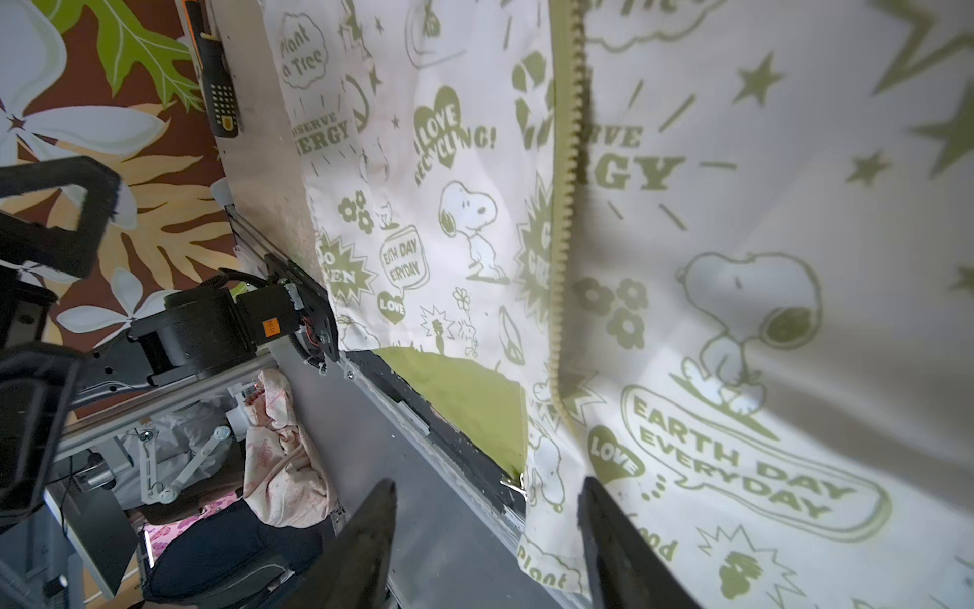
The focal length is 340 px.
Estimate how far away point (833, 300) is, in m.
0.085
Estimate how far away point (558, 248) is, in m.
0.120
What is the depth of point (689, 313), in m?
0.112
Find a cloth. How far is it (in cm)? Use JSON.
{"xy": [289, 496], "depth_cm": 61.9}
